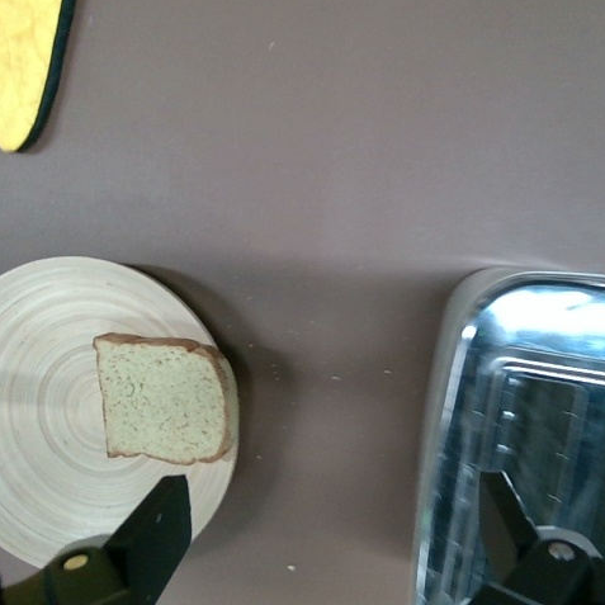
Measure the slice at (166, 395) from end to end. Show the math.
Actual size: about 11.9 cm
Endpoints: (166, 339), (166, 461)
Size in pixels = 461 - 339 = 122 px
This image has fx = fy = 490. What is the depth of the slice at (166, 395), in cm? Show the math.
Depth = focal length * actual size / size in pixels = 490 * 11.9 / 122 = 47.8 cm
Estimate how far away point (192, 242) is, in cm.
46.5
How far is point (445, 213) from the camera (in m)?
0.433
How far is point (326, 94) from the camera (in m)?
0.438
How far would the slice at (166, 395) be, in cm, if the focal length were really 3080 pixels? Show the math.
Depth = focal length * actual size / size in pixels = 3080 * 11.9 / 122 = 300.4 cm
